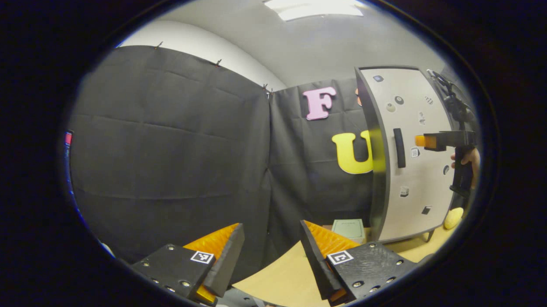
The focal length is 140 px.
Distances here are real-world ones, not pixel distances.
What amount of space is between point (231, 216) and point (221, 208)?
0.320 ft

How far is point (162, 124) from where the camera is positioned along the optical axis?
50.8 centimetres

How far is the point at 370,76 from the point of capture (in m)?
0.432

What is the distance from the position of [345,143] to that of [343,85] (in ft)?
2.123

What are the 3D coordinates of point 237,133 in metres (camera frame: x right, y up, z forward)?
(-0.253, 0.160, 0.947)

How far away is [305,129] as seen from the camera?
1.097 metres

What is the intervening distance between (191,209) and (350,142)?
42.98 inches

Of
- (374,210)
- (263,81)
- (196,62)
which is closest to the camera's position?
(374,210)

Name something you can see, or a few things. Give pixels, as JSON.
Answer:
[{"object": "table", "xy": [277, 279]}]

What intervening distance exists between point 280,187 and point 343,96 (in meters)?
1.034

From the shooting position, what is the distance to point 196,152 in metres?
0.662

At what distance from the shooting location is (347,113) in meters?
0.956

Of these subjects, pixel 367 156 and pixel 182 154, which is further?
pixel 367 156

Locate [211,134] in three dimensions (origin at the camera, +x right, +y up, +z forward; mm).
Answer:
(-365, 127, 762)

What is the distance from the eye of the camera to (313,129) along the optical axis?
3.492 ft

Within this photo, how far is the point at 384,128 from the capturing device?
0.394m

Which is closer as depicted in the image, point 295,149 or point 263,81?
point 295,149

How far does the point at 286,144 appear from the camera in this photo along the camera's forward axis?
1.144 meters
